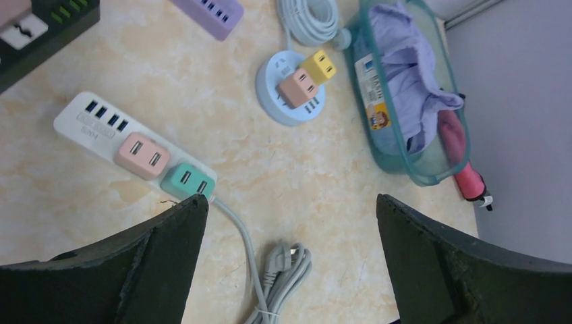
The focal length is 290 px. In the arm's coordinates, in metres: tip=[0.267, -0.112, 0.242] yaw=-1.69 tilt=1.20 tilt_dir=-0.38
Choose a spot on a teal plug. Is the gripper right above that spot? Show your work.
Teal plug: at (185, 181)
Spot straight below the gripper: (180, 220)
Error right in the image ≈ -0.017 m
Error up in the image ≈ 0.030 m
Image right, in the arm's axes = (cos(yaw), sin(yaw)) = (cos(-1.69), sin(-1.69)) = (-0.119, -0.993)
Image up, in the arm's axes = (-sin(yaw), cos(yaw)) = (0.993, -0.119)
Move = error right × image right + error up × image up = -0.017 × (-0.119, -0.993) + 0.030 × (0.993, -0.119) = (0.032, 0.013) m
New position = tip + move = (0.267, -0.112) + (0.032, 0.013) = (0.299, -0.099) m
Distance to move = √(0.032² + 0.013²) = 0.035 m
Lined up (within 0.02 m)? 0.035 ≥ 0.02, so no
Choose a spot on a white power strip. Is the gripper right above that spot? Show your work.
White power strip: at (98, 129)
Spot straight below the gripper: (180, 220)
Error right in the image ≈ -0.093 m
Error up in the image ≈ 0.079 m
Image right, in the arm's axes = (cos(yaw), sin(yaw)) = (cos(-1.69), sin(-1.69)) = (-0.119, -0.993)
Image up, in the arm's axes = (-sin(yaw), cos(yaw)) = (0.993, -0.119)
Move = error right × image right + error up × image up = -0.093 × (-0.119, -0.993) + 0.079 × (0.993, -0.119) = (0.090, 0.083) m
New position = tip + move = (0.267, -0.112) + (0.090, 0.083) = (0.357, -0.029) m
Distance to move = √(0.090² + 0.083²) = 0.122 m
Lined up (within 0.02 m)? 0.122 ≥ 0.02, so no
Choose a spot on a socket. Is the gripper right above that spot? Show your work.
Socket: at (217, 13)
Spot straight below the gripper: (180, 220)
Error right in the image ≈ 0.011 m
Error up in the image ≈ 0.259 m
Image right, in the arm's axes = (cos(yaw), sin(yaw)) = (cos(-1.69), sin(-1.69)) = (-0.119, -0.993)
Image up, in the arm's axes = (-sin(yaw), cos(yaw)) = (0.993, -0.119)
Move = error right × image right + error up × image up = 0.011 × (-0.119, -0.993) + 0.259 × (0.993, -0.119) = (0.256, -0.042) m
New position = tip + move = (0.267, -0.112) + (0.256, -0.042) = (0.523, -0.154) m
Distance to move = √(0.256² + (-0.042)²) = 0.259 m
Lined up (within 0.02 m)? 0.259 ≥ 0.02, so no
